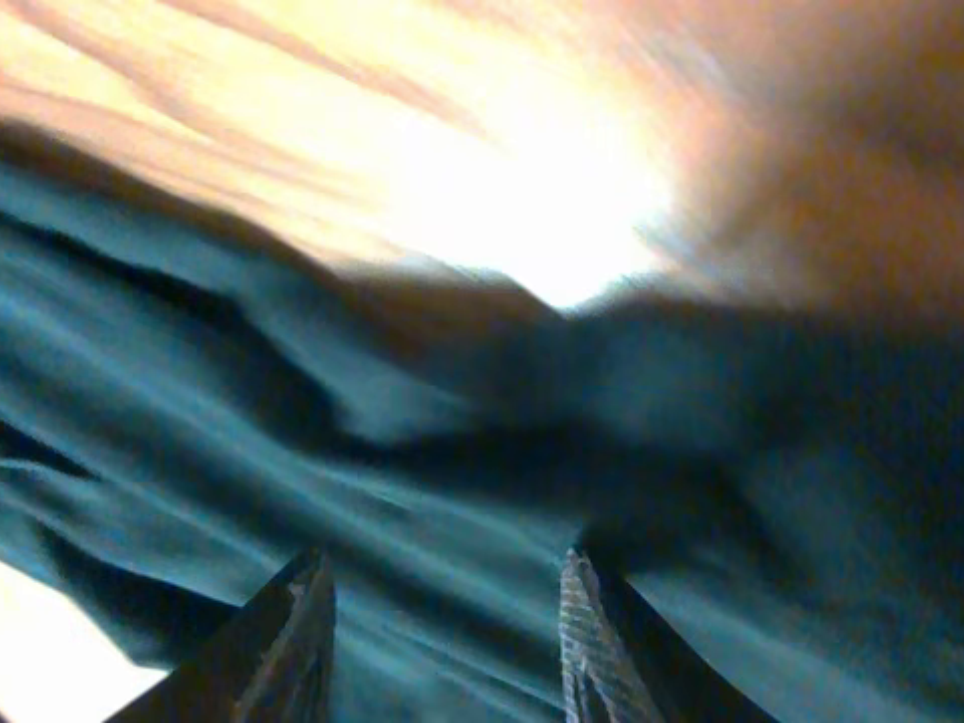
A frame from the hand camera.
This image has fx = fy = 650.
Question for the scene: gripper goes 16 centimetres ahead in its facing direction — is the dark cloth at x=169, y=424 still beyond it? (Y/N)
N.

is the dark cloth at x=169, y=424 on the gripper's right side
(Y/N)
N.

